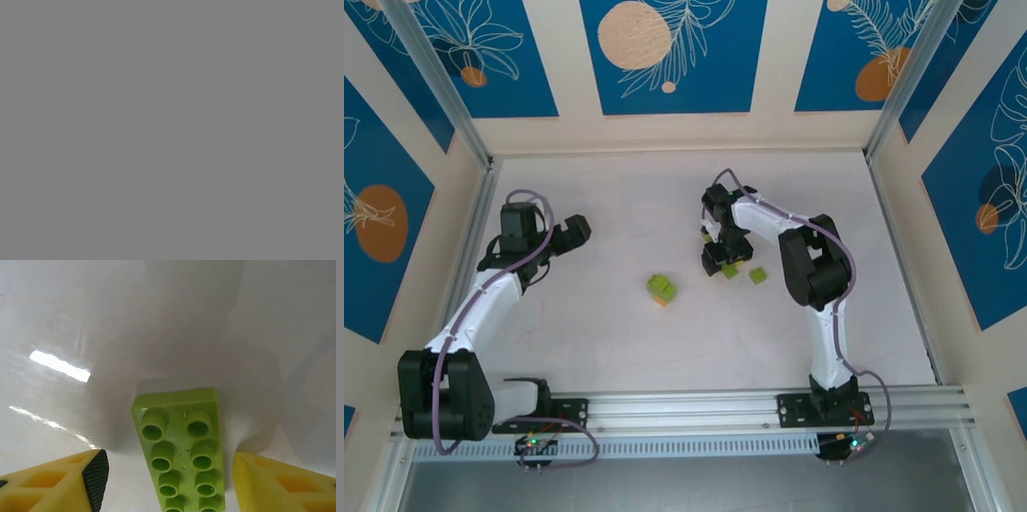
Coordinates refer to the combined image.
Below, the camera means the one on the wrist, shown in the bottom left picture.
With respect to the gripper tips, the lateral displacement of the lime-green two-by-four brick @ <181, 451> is 0.5 centimetres right.
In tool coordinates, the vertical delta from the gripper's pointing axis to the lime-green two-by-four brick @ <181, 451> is 1.1 centimetres up.
